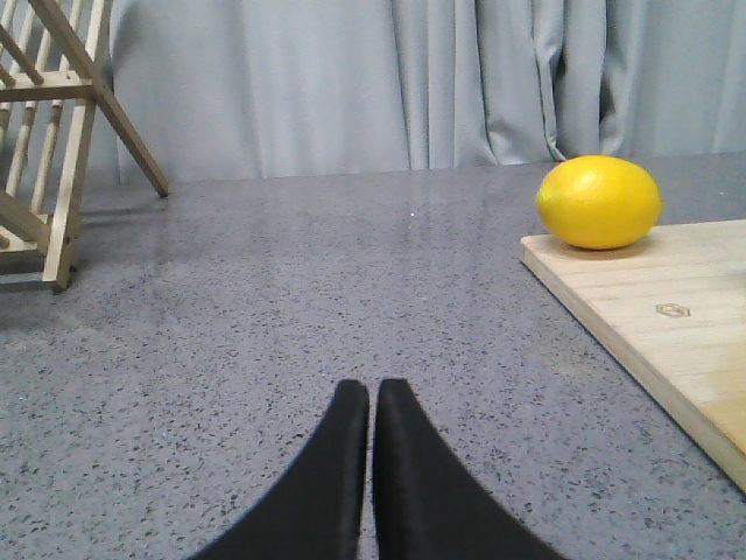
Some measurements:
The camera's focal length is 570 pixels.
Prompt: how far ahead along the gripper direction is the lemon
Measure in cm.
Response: Counting only the direction the gripper points, the lemon is ahead of the jaw tips by 26.0cm.

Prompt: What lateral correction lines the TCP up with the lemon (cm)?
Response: The lateral offset of the lemon from the gripper fingertips is 14.9cm right.

